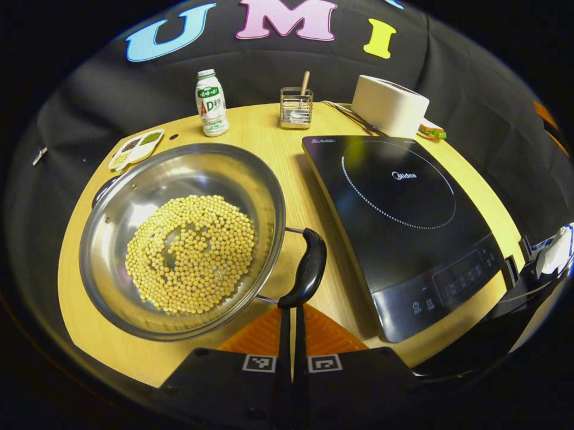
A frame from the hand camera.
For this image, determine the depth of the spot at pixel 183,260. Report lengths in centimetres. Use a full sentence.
The camera sees the spot at pixel 183,260 at a depth of 20.8 cm.

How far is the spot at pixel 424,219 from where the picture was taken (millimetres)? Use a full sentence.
The spot at pixel 424,219 appears at a camera distance of 203 mm.

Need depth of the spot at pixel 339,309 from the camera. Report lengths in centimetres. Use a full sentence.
From the lens, the spot at pixel 339,309 is about 18.9 cm away.

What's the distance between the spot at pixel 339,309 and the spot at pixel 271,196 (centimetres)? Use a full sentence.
Between the spot at pixel 339,309 and the spot at pixel 271,196, the distance is 16.5 cm.

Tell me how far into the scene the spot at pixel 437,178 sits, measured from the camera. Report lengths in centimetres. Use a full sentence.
The camera sees the spot at pixel 437,178 at a depth of 25.1 cm.

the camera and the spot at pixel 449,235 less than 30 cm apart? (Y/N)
Y

